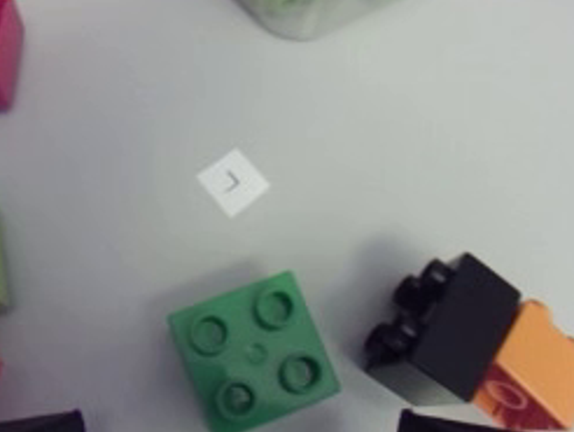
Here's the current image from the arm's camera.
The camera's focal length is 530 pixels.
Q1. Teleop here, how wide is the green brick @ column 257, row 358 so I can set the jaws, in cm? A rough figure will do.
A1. 3 cm

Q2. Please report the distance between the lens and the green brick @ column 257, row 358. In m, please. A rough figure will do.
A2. 0.12 m

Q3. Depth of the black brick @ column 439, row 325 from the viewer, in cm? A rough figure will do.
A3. 11 cm

